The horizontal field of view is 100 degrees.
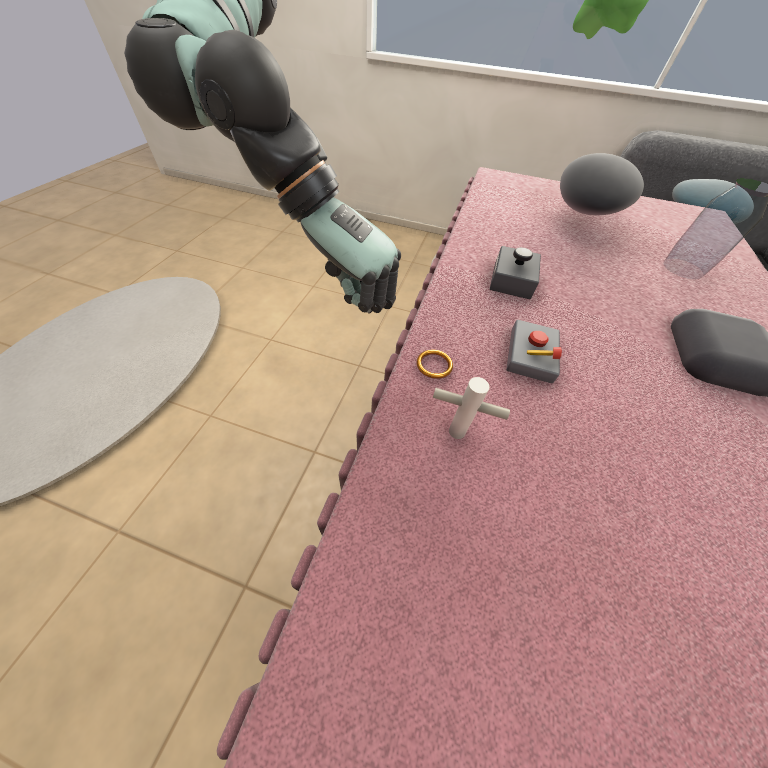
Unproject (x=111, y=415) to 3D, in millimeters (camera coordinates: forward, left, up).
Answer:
(1337, 1134, -131)

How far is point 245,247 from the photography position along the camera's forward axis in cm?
221.1

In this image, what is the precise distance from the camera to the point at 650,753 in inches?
12.83

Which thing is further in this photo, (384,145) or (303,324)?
(384,145)

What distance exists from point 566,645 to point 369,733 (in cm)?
23.8

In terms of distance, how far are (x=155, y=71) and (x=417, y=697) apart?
2.106 feet

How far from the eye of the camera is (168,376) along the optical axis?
4.832 ft

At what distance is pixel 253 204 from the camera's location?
259.3 cm

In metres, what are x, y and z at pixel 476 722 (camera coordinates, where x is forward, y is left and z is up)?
(0.333, -0.096, -0.351)

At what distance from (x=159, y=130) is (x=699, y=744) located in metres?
3.888

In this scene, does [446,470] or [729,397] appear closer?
[446,470]

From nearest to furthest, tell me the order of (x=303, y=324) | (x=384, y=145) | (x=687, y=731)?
(x=687, y=731) → (x=303, y=324) → (x=384, y=145)

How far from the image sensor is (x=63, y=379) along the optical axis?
143.4 centimetres

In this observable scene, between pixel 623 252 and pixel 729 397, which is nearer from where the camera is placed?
pixel 729 397

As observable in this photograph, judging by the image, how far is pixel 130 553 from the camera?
1072 millimetres

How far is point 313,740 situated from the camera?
319 mm

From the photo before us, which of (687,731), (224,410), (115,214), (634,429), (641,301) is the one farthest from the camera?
(115,214)

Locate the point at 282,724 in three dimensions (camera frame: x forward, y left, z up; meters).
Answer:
(0.325, 0.103, -0.344)

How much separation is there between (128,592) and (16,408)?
3.177 ft

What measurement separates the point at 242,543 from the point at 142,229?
2.367 meters

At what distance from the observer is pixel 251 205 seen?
8.467ft

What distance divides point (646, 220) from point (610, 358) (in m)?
0.744

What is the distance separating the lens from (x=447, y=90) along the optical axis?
182.6 centimetres
